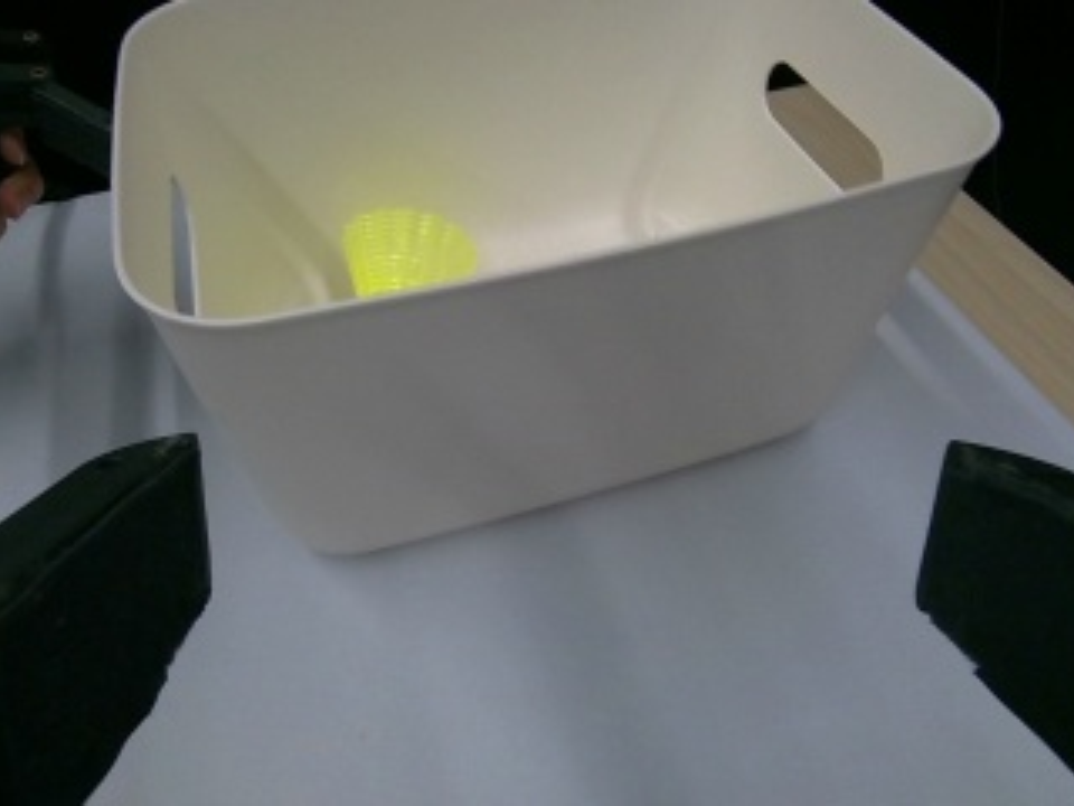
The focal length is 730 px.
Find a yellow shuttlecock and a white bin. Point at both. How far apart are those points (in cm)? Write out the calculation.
Yellow shuttlecock: at (407, 250), depth ≈ 32.7 cm
White bin: at (649, 337), depth ≈ 21.9 cm
Gap across the image ≈ 9.7 cm
Depth gap = 32.7 - 21.9 = 10.8 cm
Distance = √(gap across the image² + depth gap²) = √(9.7² + 10.8²) = 14.5 cm
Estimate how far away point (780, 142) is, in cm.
31.9
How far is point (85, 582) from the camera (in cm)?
6.5
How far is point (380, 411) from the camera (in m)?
0.213
